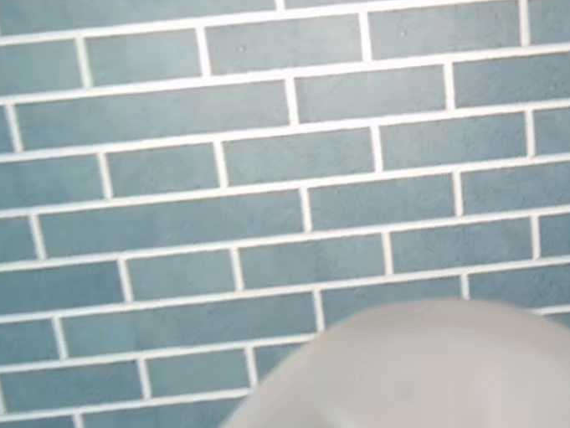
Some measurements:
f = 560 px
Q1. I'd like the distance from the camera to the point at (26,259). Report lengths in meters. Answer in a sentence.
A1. Its depth is about 0.536 m.

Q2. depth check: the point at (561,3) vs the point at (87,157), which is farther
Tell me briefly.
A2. The point at (87,157).

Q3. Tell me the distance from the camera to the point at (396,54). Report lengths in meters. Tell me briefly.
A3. 0.441 m.

